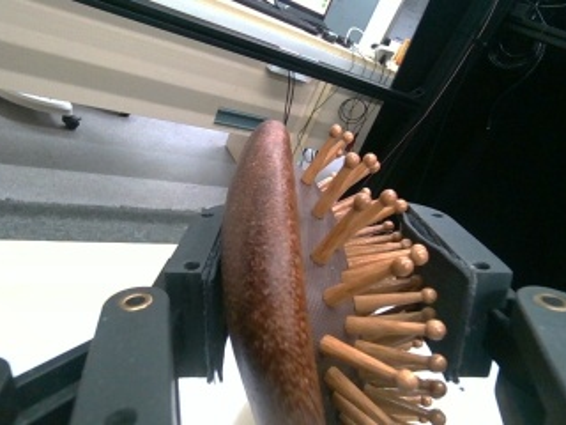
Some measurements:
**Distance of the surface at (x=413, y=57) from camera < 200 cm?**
yep

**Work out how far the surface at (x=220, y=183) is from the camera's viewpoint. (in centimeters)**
176.0 cm

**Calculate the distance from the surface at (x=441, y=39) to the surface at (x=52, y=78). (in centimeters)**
119.4 cm

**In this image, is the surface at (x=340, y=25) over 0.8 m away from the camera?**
yep

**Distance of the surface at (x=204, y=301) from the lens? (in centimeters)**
7.8 cm

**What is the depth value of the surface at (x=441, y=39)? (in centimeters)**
121.8 cm

